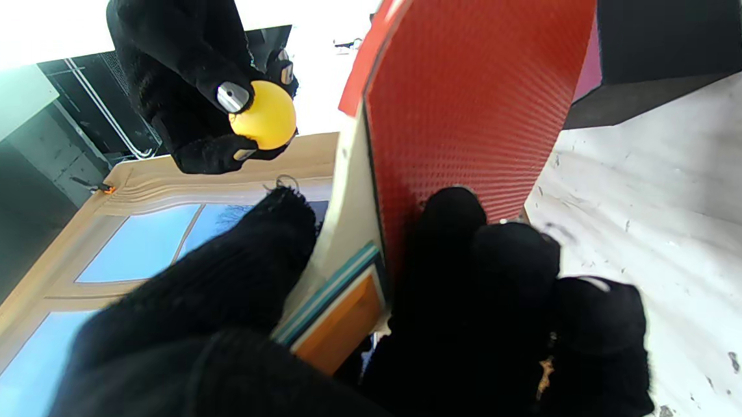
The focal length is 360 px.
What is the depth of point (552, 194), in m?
0.471
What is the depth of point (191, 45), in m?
0.182
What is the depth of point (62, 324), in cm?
63.1
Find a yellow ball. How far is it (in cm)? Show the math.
Pixel: (265, 122)
Edge pixels: (251, 139), (284, 91)
Size in pixels = √((284 - 251)² + (139 - 91)²) = 58 px
True size ≈ 3.6 cm
Distance from the camera = focal length × true size / size in pixels = 360 × 3.6 / 58 = 22.3 cm
